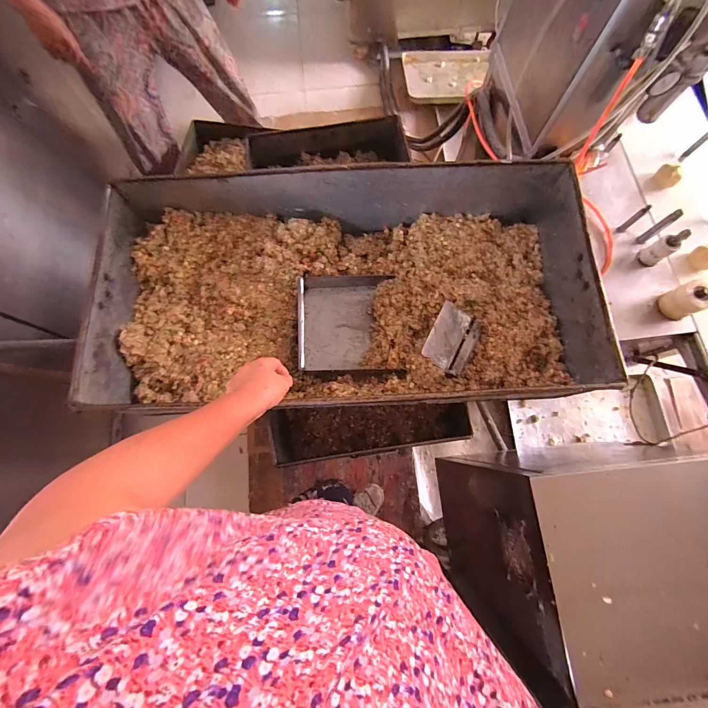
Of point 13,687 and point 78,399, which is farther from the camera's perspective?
point 78,399

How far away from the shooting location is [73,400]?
55.2 cm

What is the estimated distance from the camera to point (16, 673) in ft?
0.377

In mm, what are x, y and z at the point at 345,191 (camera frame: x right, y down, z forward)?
(-17, -343, 718)

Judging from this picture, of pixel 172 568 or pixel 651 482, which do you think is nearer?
pixel 172 568

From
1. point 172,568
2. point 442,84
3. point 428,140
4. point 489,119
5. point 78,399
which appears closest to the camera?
point 172,568

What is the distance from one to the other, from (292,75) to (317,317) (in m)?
2.202

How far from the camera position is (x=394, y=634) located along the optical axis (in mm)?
213

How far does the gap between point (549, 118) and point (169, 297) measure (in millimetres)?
1000

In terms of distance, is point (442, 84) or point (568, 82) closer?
point (568, 82)

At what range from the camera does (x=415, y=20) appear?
209.3 cm

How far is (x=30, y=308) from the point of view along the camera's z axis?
3.659ft

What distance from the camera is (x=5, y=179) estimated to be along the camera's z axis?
3.424 feet

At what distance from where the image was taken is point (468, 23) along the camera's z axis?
6.535ft

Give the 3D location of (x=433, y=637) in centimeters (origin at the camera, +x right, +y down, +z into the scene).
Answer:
(5.4, 19.4, 23.3)

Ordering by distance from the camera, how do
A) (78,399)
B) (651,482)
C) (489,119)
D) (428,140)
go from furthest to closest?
(428,140) → (489,119) → (651,482) → (78,399)

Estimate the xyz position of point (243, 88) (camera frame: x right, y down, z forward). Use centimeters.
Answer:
(-51.5, -123.9, 158.7)

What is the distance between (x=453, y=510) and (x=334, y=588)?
960mm

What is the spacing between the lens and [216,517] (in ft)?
0.822

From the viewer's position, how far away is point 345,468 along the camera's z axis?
1.342 m

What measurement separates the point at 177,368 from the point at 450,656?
2.142ft

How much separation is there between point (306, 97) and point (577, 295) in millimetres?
2112

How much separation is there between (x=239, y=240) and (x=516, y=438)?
52.54 inches
